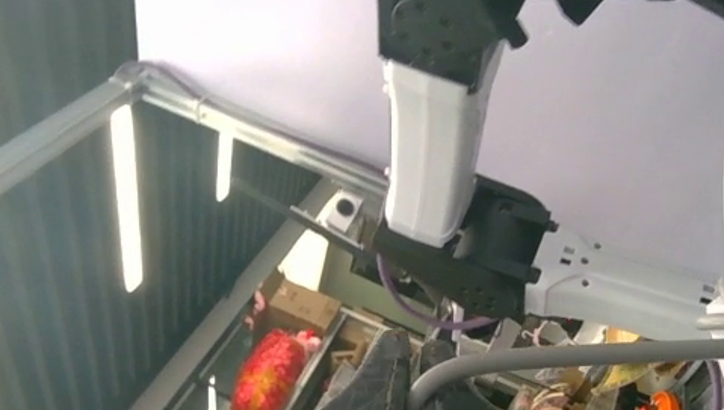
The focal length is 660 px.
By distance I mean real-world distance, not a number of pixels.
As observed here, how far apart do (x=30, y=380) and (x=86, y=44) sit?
1.610 metres

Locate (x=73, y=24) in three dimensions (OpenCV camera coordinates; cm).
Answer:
(-115.2, -71.6, 283.9)

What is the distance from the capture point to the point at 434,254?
50.7 centimetres

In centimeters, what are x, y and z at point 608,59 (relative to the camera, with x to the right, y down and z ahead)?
(26.7, -15.6, 69.9)

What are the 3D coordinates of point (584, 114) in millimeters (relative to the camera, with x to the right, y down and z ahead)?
(257, -104, 745)

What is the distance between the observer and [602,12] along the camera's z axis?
676 mm

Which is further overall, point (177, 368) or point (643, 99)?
point (177, 368)

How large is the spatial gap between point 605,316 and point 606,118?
0.331 m

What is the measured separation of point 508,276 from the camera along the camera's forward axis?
0.496 meters

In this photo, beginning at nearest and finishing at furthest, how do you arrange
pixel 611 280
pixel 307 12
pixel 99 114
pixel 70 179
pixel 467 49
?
pixel 467 49
pixel 611 280
pixel 307 12
pixel 99 114
pixel 70 179

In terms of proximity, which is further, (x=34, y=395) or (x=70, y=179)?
(x=34, y=395)

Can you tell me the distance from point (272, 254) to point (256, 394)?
125.9 cm

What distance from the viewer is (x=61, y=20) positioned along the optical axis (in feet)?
9.084

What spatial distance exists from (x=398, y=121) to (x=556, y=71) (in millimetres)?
397

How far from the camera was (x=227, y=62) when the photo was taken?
0.926 m

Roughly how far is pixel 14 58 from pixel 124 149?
2.461 ft

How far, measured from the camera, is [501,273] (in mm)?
497

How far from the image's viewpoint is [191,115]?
38.72 inches

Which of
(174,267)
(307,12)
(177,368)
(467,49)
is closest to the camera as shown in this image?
(467,49)

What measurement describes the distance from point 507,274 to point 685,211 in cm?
38.5

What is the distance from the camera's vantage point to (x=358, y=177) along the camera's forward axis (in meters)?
0.919

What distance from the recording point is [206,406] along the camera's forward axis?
4412 mm

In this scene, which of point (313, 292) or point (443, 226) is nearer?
point (443, 226)
